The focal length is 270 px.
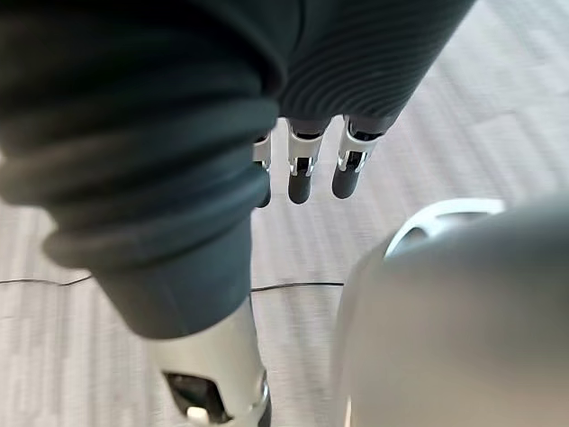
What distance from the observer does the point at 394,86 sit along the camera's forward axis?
0.085 meters

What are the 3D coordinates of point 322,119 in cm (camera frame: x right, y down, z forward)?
(1.4, -3.3, 9.8)

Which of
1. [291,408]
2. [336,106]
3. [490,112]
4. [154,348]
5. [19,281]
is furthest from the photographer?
[19,281]

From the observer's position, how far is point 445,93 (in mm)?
606

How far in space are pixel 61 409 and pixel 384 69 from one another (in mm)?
988

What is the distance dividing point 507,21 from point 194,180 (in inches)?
34.49

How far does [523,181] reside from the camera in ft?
1.649

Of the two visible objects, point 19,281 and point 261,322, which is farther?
point 19,281

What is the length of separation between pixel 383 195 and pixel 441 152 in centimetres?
14.2

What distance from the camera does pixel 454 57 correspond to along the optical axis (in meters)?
0.630

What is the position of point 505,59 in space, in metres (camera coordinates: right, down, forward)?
(0.466, -0.325, 0.592)

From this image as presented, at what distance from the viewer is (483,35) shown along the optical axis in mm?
626

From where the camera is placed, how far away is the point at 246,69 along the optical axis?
52 millimetres

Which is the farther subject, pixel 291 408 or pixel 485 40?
pixel 485 40

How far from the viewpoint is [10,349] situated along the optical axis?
2.542 ft

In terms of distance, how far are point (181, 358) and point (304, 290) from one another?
510mm

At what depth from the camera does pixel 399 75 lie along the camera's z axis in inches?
3.19

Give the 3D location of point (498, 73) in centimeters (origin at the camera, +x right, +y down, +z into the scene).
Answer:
(44.6, -29.2, 58.6)

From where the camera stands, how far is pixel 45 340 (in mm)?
741

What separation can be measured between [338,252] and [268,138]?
1.492 ft

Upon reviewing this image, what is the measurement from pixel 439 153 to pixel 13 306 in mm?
1275

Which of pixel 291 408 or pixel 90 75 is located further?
pixel 291 408

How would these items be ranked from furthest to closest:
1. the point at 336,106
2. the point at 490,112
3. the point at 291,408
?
the point at 490,112 → the point at 291,408 → the point at 336,106
